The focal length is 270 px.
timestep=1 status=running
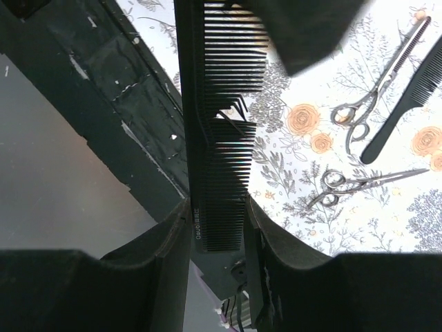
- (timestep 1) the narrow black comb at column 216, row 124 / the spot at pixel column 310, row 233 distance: 0.341 m
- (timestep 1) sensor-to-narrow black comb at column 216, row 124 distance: 0.111 m
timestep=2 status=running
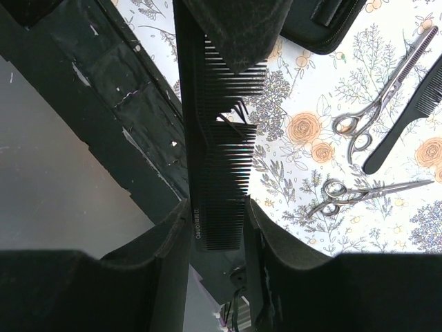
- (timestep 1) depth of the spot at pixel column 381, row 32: 0.299 m
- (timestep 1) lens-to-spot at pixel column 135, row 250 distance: 0.076 m
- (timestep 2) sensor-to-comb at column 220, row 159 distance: 0.123 m
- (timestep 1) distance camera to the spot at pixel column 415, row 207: 0.392 m
